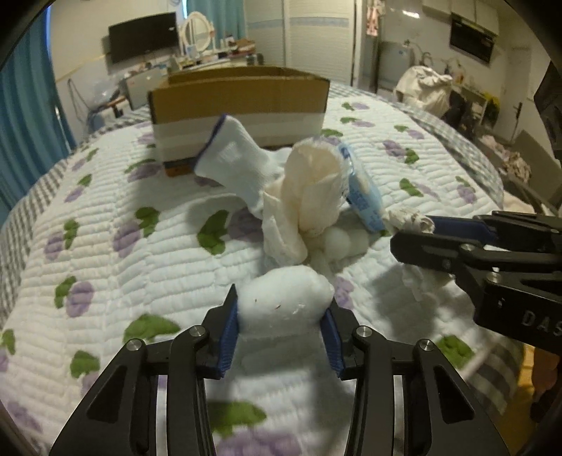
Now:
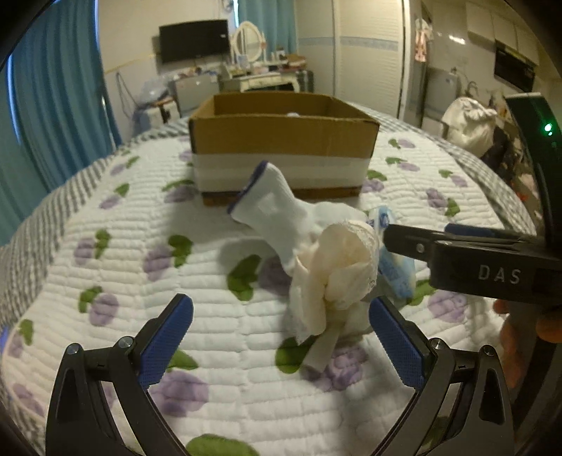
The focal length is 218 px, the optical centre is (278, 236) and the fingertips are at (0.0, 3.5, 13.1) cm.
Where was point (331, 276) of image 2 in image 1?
[303, 200]
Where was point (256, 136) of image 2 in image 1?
[212, 100]
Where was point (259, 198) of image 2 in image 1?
[221, 148]
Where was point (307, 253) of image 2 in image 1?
[274, 185]
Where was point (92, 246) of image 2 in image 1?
[62, 238]
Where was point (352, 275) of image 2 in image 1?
[323, 190]
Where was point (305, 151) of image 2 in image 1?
[259, 110]
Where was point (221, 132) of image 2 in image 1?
[178, 100]
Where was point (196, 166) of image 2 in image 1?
[158, 138]
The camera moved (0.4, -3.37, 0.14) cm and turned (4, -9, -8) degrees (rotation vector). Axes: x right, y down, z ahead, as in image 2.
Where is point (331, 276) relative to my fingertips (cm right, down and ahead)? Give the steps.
Same point in image 1: (303, 200)
Lens distortion: small
Corrected for the turn = (303, 200) rotated by (-4, 9, 8) degrees = (342, 221)
Shift in y = 221 - 276 = -55 px
Pixels from centre = 221 - 236 = -15 px
Depth = (focal length · move down - pixels from centre · move ahead) / shift = (218 · (-3.37) - (-15) · 0.14) / (-55) = (-734.66 - (-2.1)) / (-55) = -732.56 / (-55) = 13.3 cm
Right of the camera ≈ 3.3 cm
Down from the camera ≈ 2.6 cm
From the fingertips = (right, down, depth) - fingertips = (3.3, 2.6, 13.3) - (0.0, 3.5, 13.1) = (3.3, -0.9, 0.2) cm
Between the fingers? maybe
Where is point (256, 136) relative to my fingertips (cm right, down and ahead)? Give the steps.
Same point in image 1: (212, 100)
Lens distortion: too large to triangulate
Depth ≈ 20.1 cm
Right of the camera ≈ -2.2 cm
Down from the camera ≈ -9.9 cm
From the fingertips = (right, down, depth) - fingertips = (-2.2, -9.9, 20.1) - (0.0, 3.5, 13.1) = (-2.2, -13.4, 7.0) cm
Between the fingers? no
